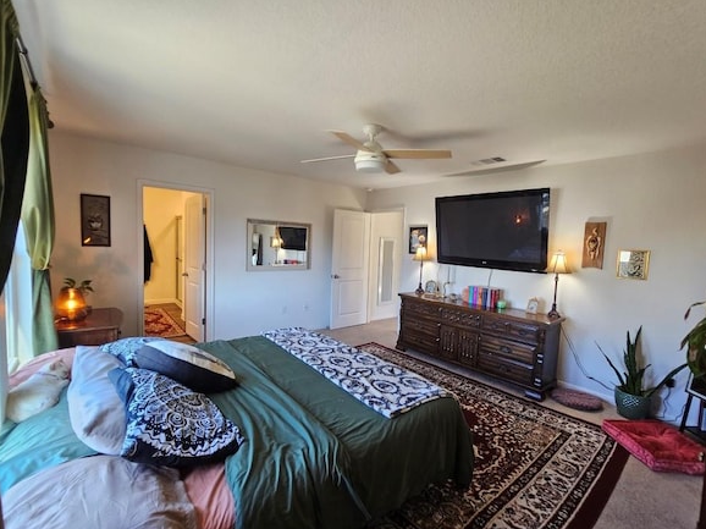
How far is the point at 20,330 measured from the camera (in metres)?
2.48

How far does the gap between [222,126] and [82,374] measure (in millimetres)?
2106

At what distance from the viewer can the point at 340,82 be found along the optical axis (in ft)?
6.55

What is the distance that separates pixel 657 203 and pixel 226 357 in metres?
3.93

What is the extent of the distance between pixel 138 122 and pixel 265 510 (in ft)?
10.1

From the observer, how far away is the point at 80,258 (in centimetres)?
355

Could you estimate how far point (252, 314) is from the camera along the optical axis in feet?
15.7

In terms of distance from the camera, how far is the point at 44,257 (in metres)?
2.44

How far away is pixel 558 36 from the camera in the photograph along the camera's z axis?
4.81 ft

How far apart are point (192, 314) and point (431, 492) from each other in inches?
159

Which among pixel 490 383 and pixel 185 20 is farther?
pixel 490 383

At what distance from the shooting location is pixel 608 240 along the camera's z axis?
328cm

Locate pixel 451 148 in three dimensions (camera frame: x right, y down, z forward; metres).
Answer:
(0.94, -1.10, 3.16)

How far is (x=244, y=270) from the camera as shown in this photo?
15.4 feet

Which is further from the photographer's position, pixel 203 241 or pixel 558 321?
pixel 203 241

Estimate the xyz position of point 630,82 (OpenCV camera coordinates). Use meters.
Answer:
(1.52, -0.99, 1.80)

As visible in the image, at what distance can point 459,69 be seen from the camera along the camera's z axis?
178 centimetres

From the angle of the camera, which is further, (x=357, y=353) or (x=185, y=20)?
(x=357, y=353)

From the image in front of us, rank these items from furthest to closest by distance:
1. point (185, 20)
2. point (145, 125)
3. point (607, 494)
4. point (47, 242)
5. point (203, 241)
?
point (203, 241), point (145, 125), point (47, 242), point (607, 494), point (185, 20)

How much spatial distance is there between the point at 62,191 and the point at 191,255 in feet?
5.48

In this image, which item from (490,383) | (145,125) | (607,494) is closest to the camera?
(607,494)

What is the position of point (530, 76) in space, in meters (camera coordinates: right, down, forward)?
(0.98, -1.03, 1.82)

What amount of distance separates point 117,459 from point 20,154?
1123 mm
